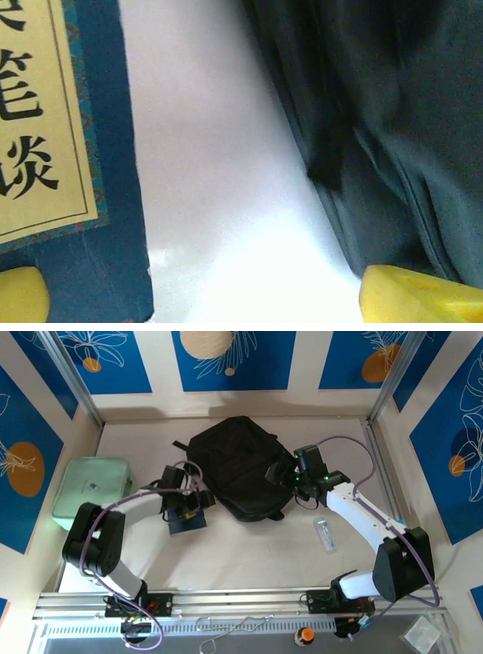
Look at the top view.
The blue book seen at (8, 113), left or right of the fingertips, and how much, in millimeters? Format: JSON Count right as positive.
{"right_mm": -45}
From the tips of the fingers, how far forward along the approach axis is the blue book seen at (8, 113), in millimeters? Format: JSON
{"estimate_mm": 10}
